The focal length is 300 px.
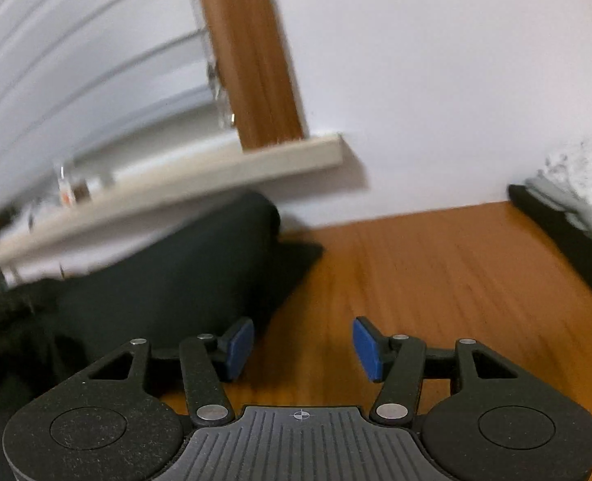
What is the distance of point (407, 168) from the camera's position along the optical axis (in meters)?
0.368

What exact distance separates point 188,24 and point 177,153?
7.88 inches

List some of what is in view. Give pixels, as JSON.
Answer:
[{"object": "wooden counter", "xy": [439, 271]}, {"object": "pale speckled cloth", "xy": [586, 182]}]

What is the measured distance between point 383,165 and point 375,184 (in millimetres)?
28

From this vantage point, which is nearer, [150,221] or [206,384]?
[206,384]

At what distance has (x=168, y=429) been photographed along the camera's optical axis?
1.86 inches

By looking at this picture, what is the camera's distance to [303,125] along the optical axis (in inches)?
13.75

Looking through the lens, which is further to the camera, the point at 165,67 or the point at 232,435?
the point at 165,67

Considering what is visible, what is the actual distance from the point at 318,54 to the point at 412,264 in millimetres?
262

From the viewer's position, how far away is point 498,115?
333 mm

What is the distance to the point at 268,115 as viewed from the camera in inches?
13.48

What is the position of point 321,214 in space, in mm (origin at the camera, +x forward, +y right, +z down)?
(396, 33, -33)

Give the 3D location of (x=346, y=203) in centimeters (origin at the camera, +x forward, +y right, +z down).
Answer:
(38.8, 6.5, -4.8)

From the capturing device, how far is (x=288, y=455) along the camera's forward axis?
4.3 centimetres

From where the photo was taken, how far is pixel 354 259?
0.321 m

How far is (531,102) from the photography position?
1.047ft

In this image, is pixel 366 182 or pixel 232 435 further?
pixel 366 182

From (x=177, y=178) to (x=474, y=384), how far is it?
1.238 feet
